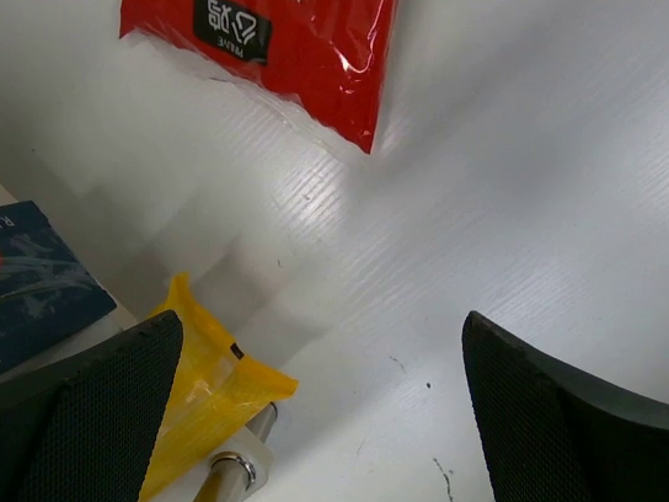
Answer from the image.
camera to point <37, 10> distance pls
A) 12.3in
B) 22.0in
A) 12.3in
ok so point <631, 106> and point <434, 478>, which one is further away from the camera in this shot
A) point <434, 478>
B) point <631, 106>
A) point <434, 478>
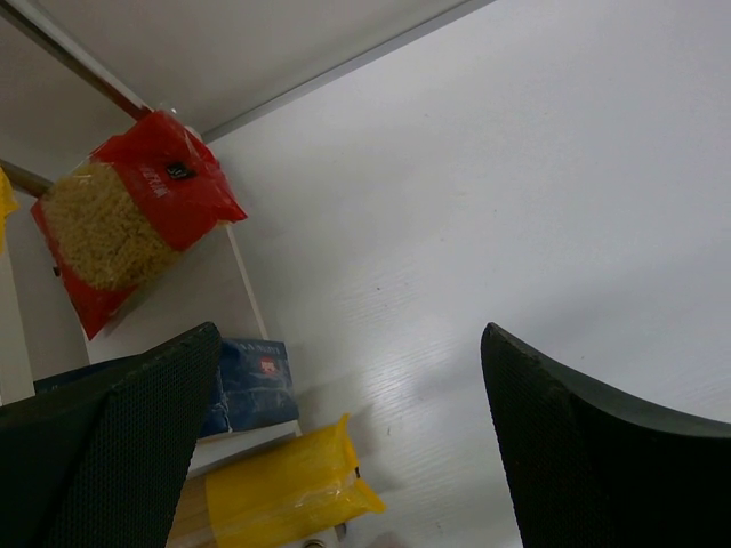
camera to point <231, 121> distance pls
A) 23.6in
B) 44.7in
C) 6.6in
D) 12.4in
A) 23.6in
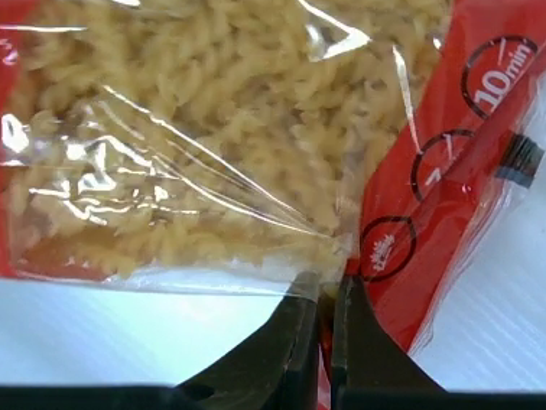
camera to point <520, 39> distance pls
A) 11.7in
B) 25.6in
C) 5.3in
C) 5.3in
